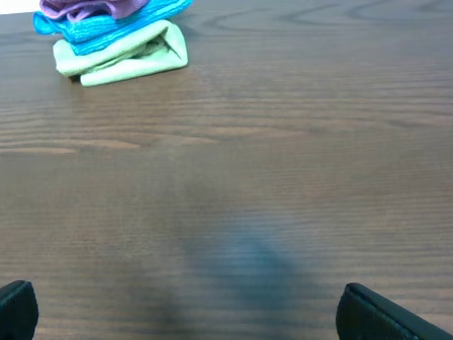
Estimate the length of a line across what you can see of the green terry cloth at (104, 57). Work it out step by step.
Real span: about 14.9 cm
Endpoints: (57, 66), (184, 42)
Span in pixels = sqrt((184 - 57)^2 + (66 - 42)^2) = 129 px
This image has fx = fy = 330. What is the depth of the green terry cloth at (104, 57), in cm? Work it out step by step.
Distance from the camera = focal length * real span / span in pixels = 330 * 14.9 / 129 = 38.1 cm
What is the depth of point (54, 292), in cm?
22.7
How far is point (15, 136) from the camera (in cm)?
33.9
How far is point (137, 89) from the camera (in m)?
0.379
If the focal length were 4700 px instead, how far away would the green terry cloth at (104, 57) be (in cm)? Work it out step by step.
Distance from the camera = focal length * real span / span in pixels = 4700 * 14.9 / 129 = 542.9 cm
